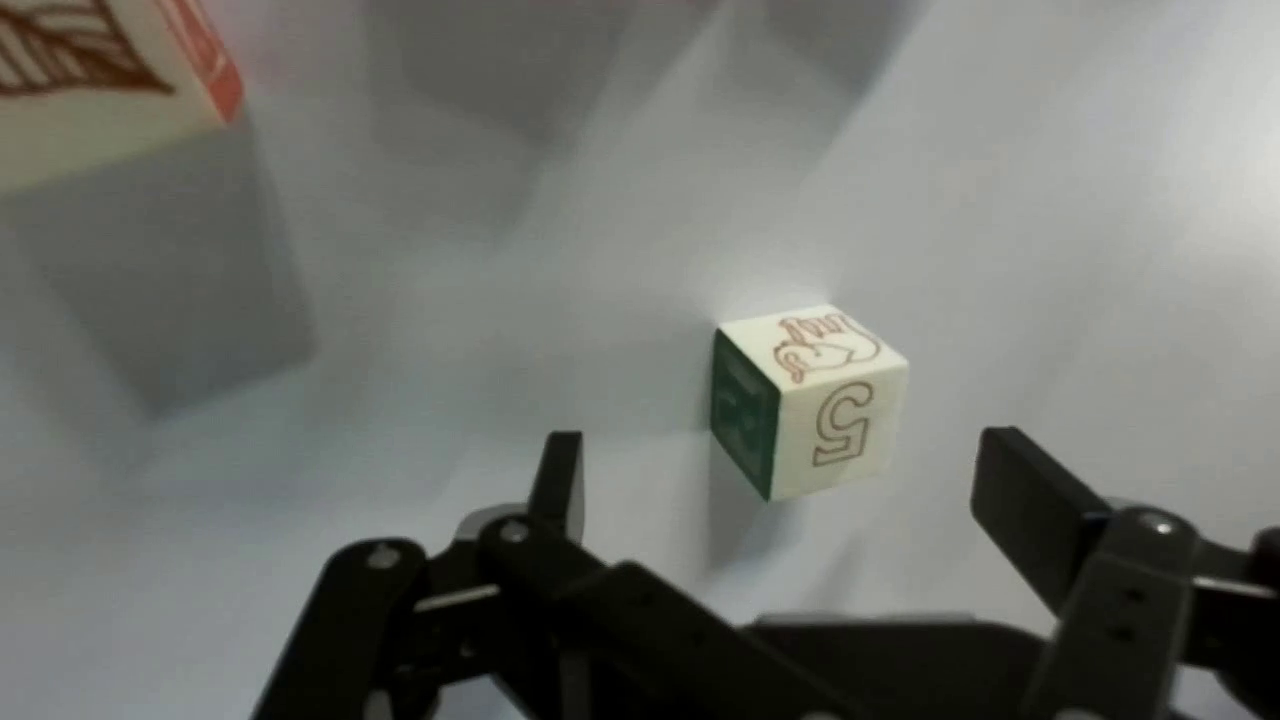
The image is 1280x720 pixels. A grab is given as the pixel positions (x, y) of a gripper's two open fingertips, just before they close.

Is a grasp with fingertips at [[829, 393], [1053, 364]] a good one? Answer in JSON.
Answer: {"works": false, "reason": "finger_hits_object"}

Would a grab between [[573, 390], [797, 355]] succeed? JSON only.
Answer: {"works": false, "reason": "finger_hits_object"}

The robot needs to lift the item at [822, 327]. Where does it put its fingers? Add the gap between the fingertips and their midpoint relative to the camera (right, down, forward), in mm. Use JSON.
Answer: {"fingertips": [[633, 328], [927, 348]], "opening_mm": 79, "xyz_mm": [34, -6, 167]}

